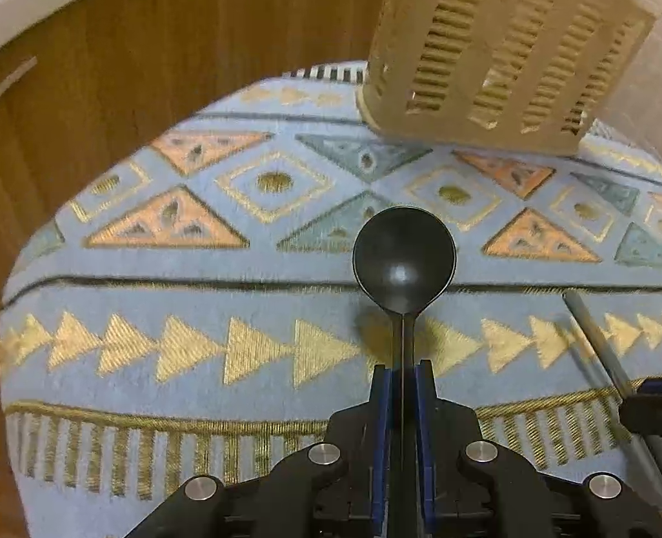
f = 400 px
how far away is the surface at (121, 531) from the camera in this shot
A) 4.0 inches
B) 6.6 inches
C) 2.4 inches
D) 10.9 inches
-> A
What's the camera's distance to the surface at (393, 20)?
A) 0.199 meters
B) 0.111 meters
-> A
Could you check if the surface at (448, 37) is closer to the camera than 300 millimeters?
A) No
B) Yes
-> B
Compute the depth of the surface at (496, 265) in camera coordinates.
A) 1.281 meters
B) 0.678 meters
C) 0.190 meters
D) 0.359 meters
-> C
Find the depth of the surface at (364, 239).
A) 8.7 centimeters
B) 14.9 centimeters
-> B
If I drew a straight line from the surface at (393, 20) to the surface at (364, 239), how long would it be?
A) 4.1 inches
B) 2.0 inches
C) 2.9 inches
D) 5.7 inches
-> D
